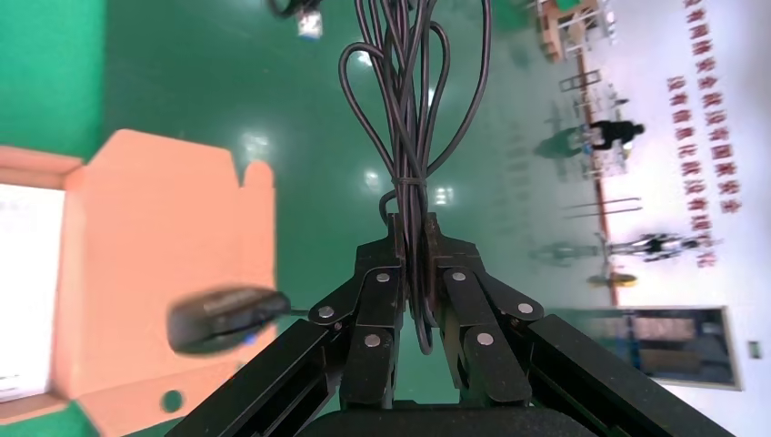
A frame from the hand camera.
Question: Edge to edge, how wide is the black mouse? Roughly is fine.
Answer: Looks like 3 inches.

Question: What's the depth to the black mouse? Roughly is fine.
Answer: About 21 inches from the camera.

